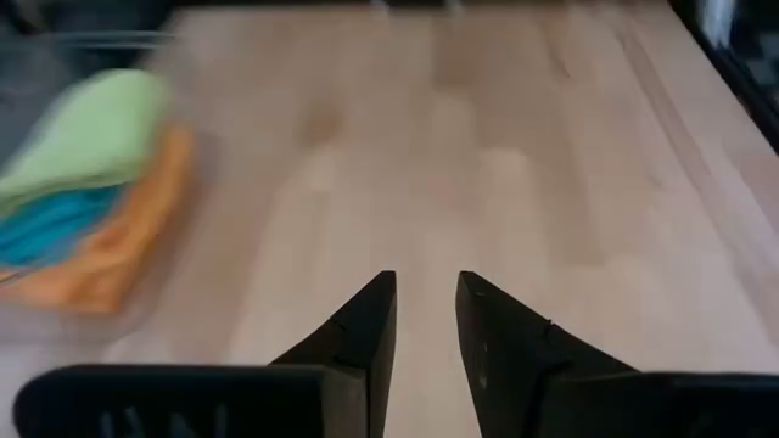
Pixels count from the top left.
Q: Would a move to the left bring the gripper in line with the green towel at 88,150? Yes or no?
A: Yes.
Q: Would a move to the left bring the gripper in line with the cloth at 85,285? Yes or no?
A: Yes.
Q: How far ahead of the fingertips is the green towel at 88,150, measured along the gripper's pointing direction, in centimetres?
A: 17.5cm.
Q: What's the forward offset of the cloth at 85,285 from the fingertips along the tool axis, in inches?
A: 6.2in.
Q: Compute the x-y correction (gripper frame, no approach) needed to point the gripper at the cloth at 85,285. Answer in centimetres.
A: Left: 23.8cm, down: 8.6cm.
